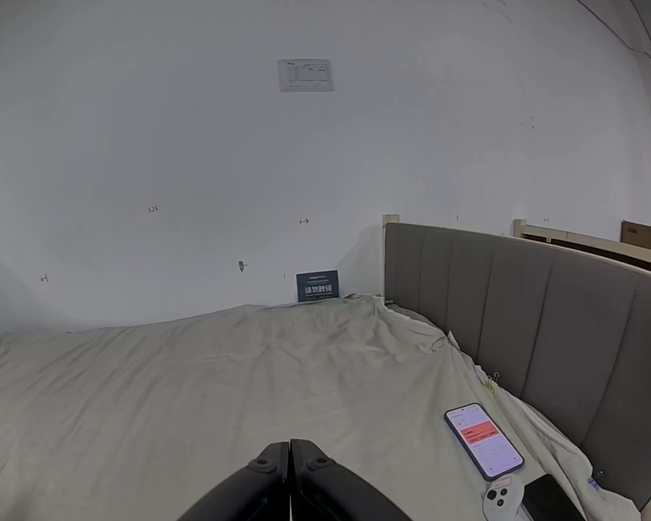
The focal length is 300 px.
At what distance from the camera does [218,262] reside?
3.767ft

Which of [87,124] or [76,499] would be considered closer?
[76,499]

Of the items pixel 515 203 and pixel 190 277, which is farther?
pixel 515 203

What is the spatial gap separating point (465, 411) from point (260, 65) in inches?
53.11

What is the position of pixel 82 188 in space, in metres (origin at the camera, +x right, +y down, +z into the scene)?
(-1.011, -0.365, 0.968)

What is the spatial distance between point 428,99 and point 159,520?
5.412ft

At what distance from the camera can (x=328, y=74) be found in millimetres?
1133

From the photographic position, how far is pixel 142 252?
3.513 feet

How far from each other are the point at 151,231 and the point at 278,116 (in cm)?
69.2

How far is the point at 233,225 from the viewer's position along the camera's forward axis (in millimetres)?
1143

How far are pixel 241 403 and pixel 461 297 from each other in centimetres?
55.5

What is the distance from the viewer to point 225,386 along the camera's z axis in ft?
1.93

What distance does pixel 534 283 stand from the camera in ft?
1.45

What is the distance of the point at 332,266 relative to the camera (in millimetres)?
1254

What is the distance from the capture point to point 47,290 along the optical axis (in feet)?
3.18

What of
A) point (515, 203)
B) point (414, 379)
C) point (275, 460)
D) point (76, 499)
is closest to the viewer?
point (275, 460)

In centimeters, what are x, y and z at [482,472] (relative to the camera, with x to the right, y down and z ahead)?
(24.6, 29.6, 32.2)

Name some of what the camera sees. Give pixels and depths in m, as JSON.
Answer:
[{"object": "white controller", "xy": [502, 508], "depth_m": 0.235}]
